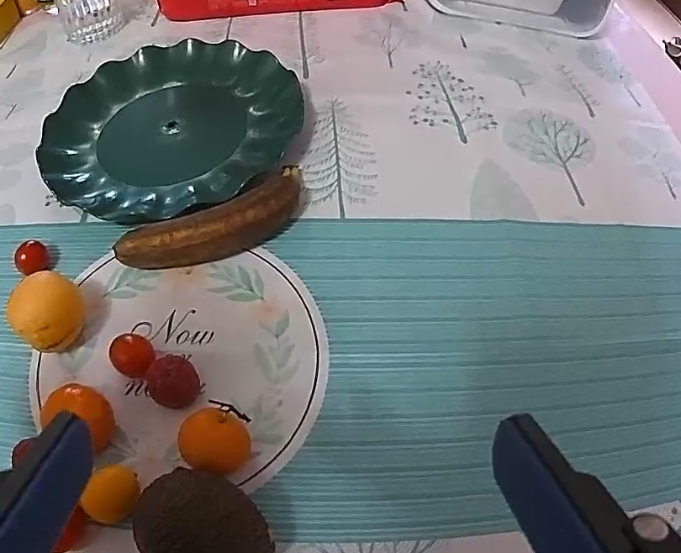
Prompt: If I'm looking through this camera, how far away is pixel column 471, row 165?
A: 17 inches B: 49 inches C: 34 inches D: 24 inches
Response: A

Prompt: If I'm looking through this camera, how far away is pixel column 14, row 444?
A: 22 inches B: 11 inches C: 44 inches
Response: B

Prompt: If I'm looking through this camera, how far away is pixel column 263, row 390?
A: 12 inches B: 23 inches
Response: A

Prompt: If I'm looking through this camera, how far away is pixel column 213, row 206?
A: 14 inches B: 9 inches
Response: A

